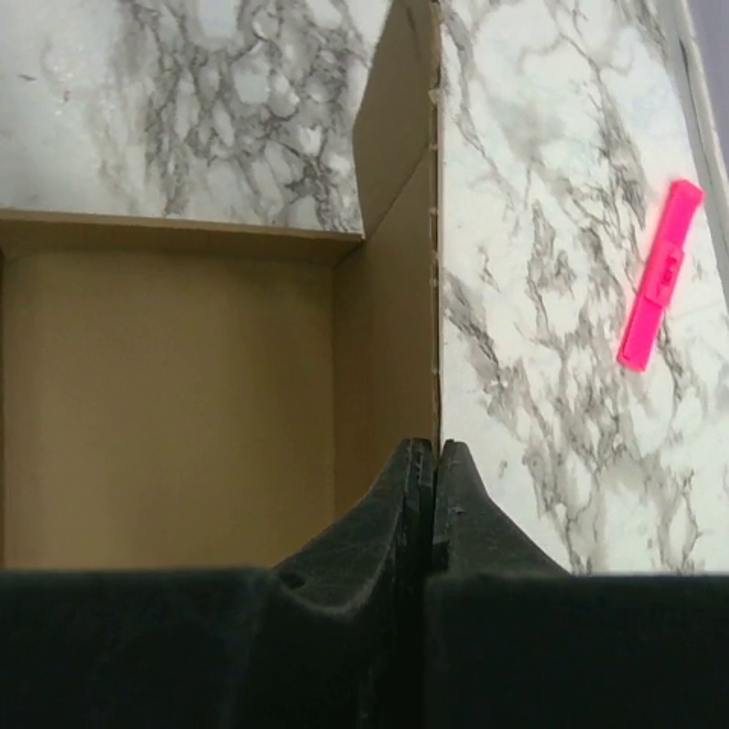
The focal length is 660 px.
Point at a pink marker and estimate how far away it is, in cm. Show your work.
Pixel: (684, 198)
Edge pixels: (630, 368), (689, 183)
Apparent span = sqrt((689 - 630)^2 + (368 - 183)^2) = 194 px
Actual span: about 15.9 cm
Depth = focal length * actual span / apparent span = 660 * 15.9 / 194 = 54.1 cm
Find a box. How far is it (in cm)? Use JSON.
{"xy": [196, 383], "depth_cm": 38.2}
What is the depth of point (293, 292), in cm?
40.5
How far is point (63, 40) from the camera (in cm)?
35.6
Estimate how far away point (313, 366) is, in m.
0.41
